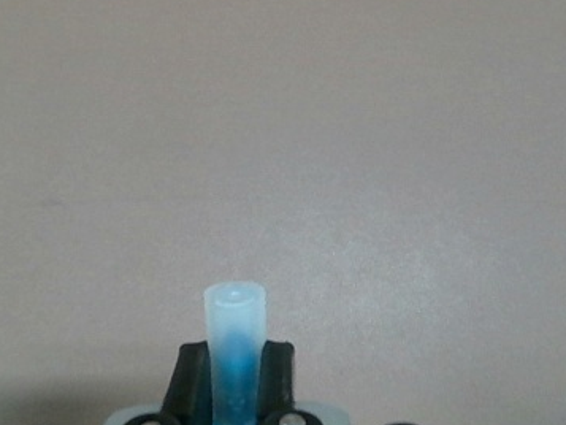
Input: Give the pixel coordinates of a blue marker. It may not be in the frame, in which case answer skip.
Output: column 237, row 365
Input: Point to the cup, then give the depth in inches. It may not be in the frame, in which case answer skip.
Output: skip
